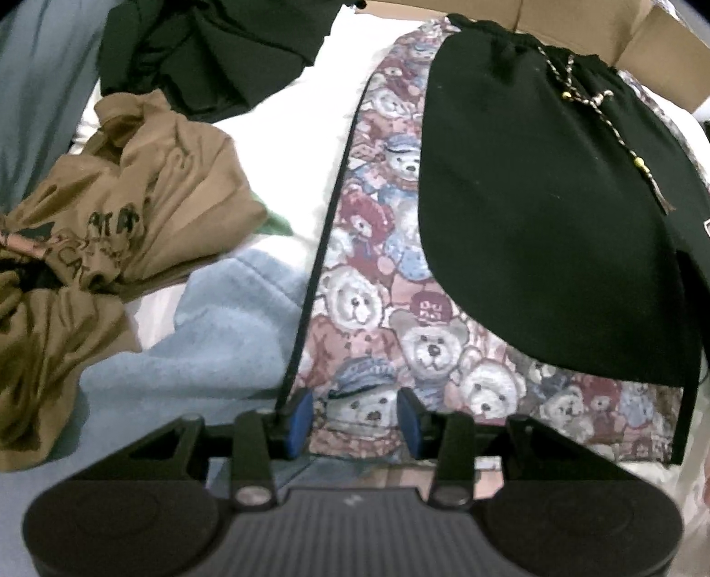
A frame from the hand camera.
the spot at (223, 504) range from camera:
0.052m
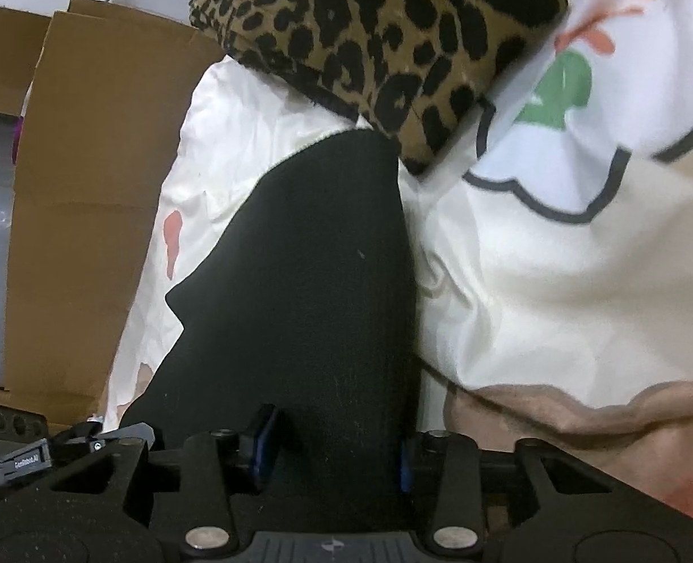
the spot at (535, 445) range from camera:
0.085m
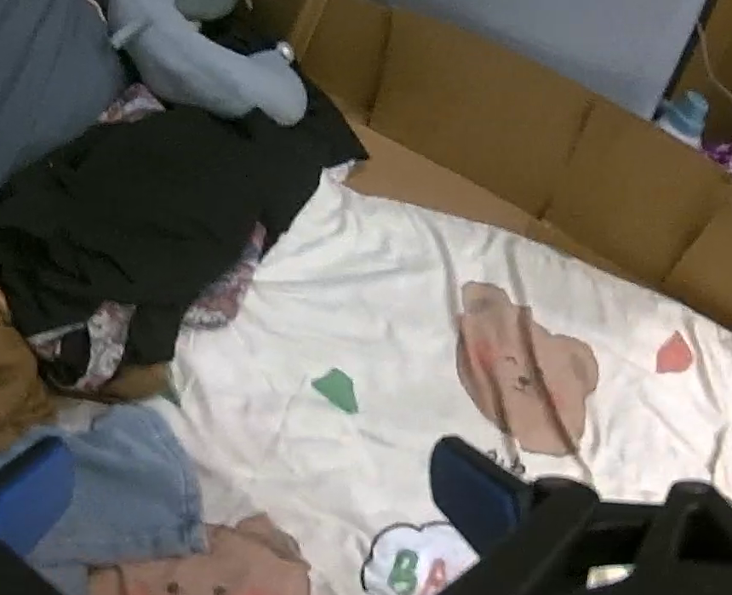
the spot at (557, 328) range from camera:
0.735m
